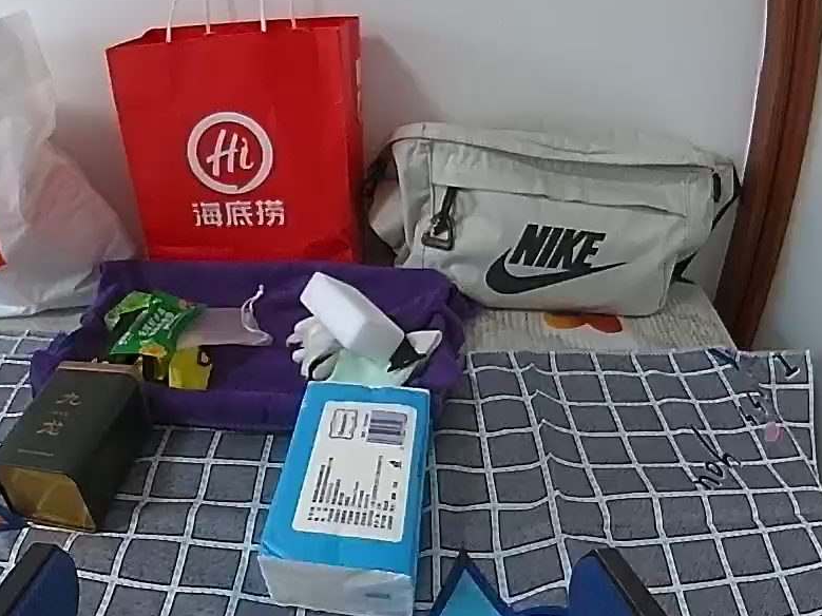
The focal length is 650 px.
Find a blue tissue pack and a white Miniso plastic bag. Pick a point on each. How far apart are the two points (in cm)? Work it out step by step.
Blue tissue pack: at (343, 523), depth ≈ 36.9 cm
White Miniso plastic bag: at (8, 224), depth ≈ 57.1 cm
Gap in the image plane ≈ 39.5 cm
Depth gap = 57.1 − 36.9 = 20.2 cm
Distance = √(gap in the image plane² + depth gap²) = √(39.5² + 20.2²) = 44.4 cm
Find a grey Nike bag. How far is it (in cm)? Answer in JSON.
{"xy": [531, 218], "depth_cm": 58.6}
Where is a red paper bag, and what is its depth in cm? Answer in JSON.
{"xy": [237, 119], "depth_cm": 57.7}
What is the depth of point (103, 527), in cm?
44.1
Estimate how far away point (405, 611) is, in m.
0.370
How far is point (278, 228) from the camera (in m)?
0.644
